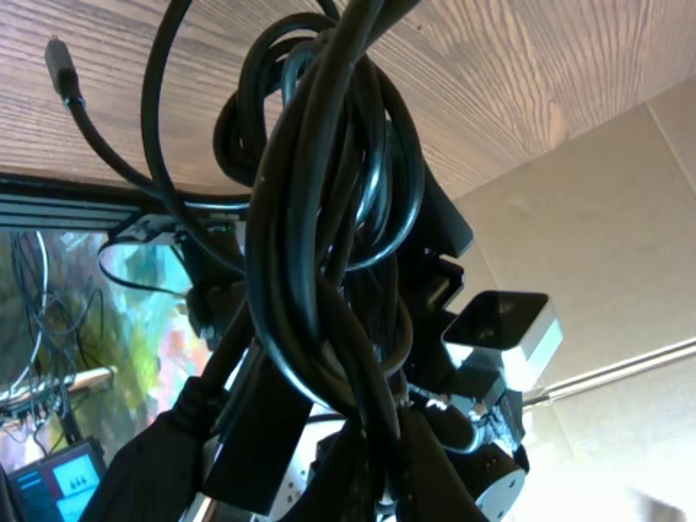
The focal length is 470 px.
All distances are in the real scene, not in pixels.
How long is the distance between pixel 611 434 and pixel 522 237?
1.317 ft

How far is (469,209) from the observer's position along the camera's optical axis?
3.110 ft

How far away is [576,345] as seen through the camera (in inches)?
33.47

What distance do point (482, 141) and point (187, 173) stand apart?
41.9 cm

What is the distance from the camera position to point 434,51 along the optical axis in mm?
414

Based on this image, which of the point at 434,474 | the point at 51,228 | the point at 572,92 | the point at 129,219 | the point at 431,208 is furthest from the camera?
the point at 572,92

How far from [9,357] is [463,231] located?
4.876 ft

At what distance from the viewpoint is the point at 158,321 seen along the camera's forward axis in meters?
1.485

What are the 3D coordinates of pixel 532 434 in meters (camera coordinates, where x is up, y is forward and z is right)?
(-0.343, 0.899, 0.366)

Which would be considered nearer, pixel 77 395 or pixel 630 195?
pixel 630 195

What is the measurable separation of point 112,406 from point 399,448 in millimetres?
1732

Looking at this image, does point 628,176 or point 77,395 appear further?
point 77,395

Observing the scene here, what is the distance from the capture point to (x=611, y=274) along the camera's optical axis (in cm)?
81.5

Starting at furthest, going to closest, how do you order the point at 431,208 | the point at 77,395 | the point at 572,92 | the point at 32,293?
the point at 77,395
the point at 32,293
the point at 572,92
the point at 431,208

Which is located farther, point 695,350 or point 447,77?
point 695,350

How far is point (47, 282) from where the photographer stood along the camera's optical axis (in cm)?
143.8

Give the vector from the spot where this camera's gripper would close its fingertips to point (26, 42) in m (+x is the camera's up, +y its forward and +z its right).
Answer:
(0.154, 0.180, -0.184)

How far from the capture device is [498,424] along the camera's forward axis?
209mm

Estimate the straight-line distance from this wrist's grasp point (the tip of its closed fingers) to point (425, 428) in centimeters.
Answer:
1.8

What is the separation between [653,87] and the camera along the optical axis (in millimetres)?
716

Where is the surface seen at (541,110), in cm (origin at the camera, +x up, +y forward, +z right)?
(21.3, 64.4, 27.4)

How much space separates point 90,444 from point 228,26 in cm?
143.8

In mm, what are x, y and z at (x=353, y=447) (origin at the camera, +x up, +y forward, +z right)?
(-29, 73, 1)

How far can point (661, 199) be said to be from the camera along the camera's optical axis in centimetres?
76.8

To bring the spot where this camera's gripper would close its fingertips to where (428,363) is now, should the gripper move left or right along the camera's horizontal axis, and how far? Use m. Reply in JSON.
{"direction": "right", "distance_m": 0.034}

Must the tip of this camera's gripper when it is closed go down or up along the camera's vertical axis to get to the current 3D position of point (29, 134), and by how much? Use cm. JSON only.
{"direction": "up", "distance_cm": 12.2}

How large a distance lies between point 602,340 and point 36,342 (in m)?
1.402
